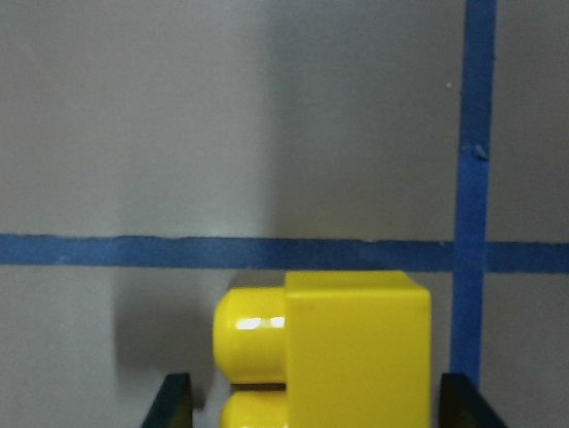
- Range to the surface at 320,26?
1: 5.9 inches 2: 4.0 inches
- 1
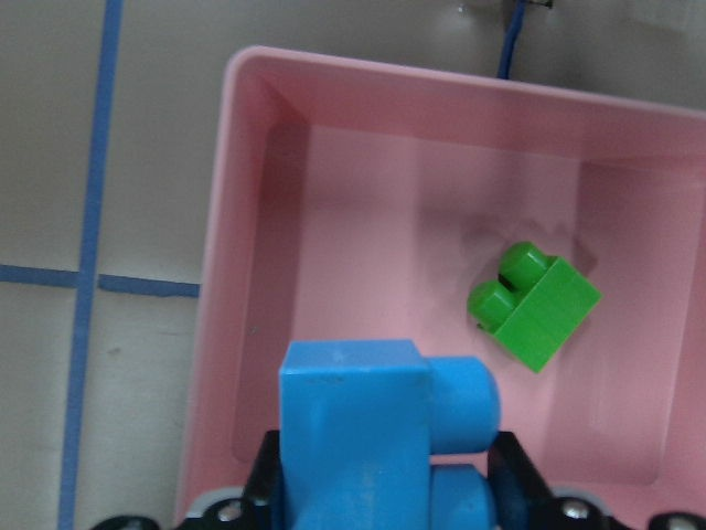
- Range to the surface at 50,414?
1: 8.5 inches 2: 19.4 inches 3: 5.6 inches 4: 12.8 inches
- 4
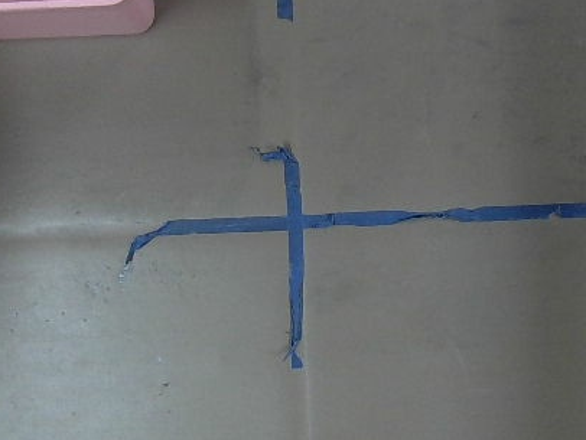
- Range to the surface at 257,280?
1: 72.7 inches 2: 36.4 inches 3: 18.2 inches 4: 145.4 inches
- 3
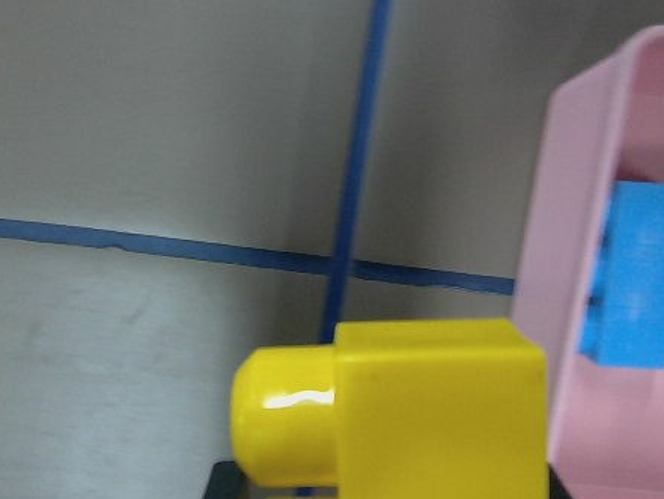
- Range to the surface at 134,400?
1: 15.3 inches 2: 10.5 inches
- 1
